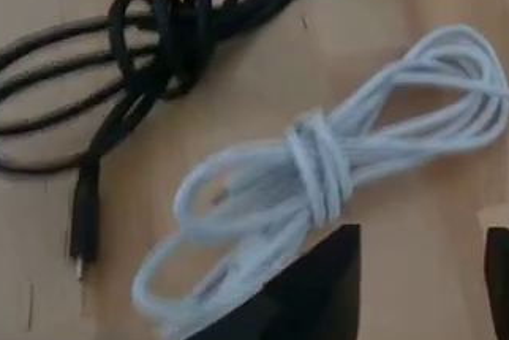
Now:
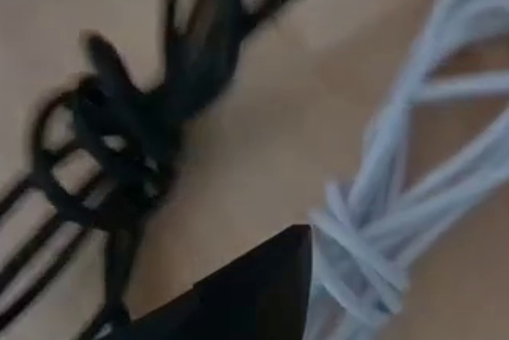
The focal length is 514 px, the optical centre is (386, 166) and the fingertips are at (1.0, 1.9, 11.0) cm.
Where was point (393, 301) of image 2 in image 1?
[336, 206]
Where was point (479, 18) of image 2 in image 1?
[443, 60]
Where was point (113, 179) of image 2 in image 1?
[158, 57]
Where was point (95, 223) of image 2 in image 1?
[128, 82]
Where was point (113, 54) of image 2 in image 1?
out of view
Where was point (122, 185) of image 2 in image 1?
[161, 66]
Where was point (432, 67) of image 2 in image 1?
[411, 66]
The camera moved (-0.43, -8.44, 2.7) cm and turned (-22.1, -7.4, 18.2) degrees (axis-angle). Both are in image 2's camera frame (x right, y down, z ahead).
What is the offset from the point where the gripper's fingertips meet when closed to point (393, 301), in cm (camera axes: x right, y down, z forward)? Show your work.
Match in image 1: (336, 206)
Lens distortion: small
Without the rotation = (336, 206) rotated by (22.1, 7.4, -18.2) degrees = (385, 10)
Shift in y = 10 - 301 = -291 px
Pixels from centre = 10 - 166 = -156 px
Depth = (focal length × move down - pixels from centre × move ahead) / shift = (514 × (-8.44) - (-156) × 2.7) / (-291) = (-4338.16 - (-421.2)) / (-291) = -3916.96 / (-291) = 13.5 cm
Right of the camera = (x - centre x) × depth / focal length = (393 - 386) × 13.5 / 514 = 0.2 cm
Down from the camera = (y - centre y) × depth / focal length = (301 - 166) × 13.5 / 514 = 3.5 cm
From the fingertips = (right, down, depth) - fingertips = (0.2, 3.5, 13.5) - (1.0, 1.9, 11.0) = (-0.8, 1.6, 2.5) cm
If I closed now, would that point be between the fingertips? no
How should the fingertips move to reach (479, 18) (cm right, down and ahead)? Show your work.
Match in image 1: (443, 60)
Lens distortion: small
Without the rotation = (443, 60) rotated by (22.1, 7.4, -18.2) degrees = (448, -208)
Shift in y = -208 - 18 = -226 px
Pixels from centre = -208 - 166 = -374 px
Depth = (focal length × move down - pixels from centre × move ahead) / shift = (514 × (-8.44) - (-374) × 2.7) / (-226) = (-4338.16 - (-1009.8)) / (-226) = -3328.36 / (-226) = 14.7 cm
Right of the camera = (x - centre x) × depth / focal length = (479 - 386) × 14.7 / 514 = 2.7 cm
Down from the camera = (y - centre y) × depth / focal length = (18 - 166) × 14.7 / 514 = -4.2 cm
From the fingertips = (right, down, depth) - fingertips = (2.7, -4.2, 14.7) - (1.0, 1.9, 11.0) = (1.7, -6.1, 3.7) cm
If I closed now, would that point be between the fingertips? no
